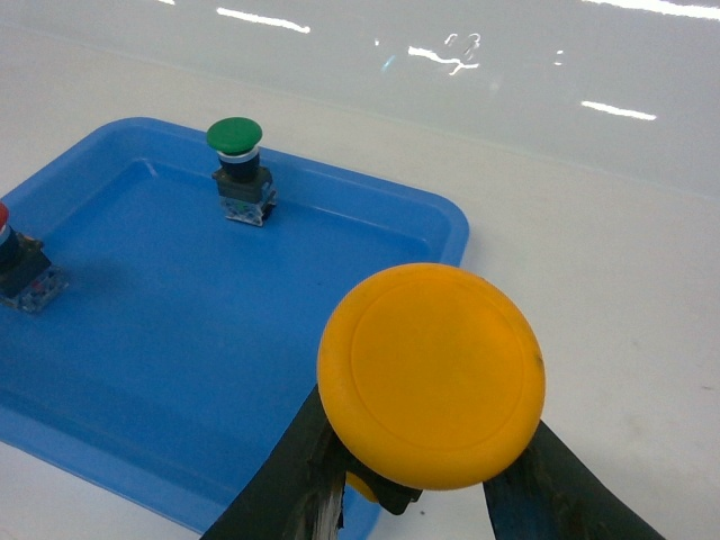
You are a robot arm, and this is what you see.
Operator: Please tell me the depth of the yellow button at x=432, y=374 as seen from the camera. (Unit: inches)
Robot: 3
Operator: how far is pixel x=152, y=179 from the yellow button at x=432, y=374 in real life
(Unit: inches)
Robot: 15
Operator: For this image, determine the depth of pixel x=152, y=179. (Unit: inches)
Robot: 15
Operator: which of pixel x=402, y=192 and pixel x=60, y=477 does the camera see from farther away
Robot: pixel x=402, y=192
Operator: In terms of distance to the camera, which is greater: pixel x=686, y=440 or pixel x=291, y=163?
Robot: pixel x=291, y=163
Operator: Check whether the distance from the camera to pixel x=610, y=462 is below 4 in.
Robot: no
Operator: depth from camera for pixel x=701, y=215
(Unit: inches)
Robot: 16
